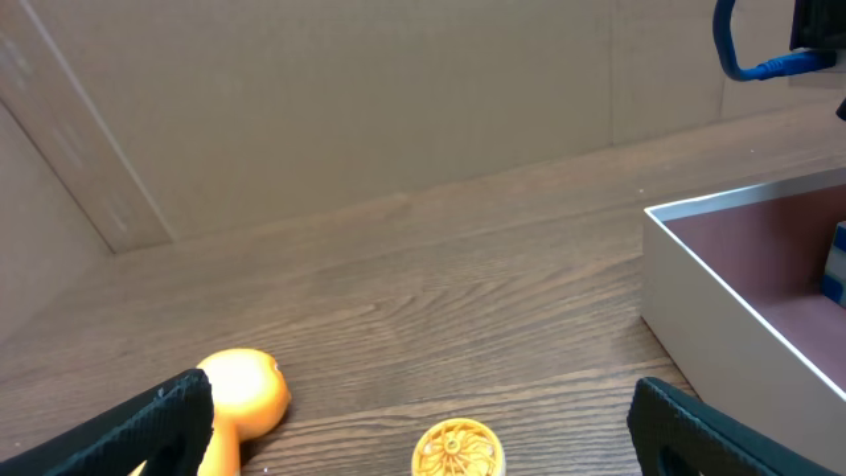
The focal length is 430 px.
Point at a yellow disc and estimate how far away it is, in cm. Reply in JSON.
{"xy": [459, 447], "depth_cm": 23.7}
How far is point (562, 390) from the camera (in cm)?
28.1
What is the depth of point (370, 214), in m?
0.576
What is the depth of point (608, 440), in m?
0.246
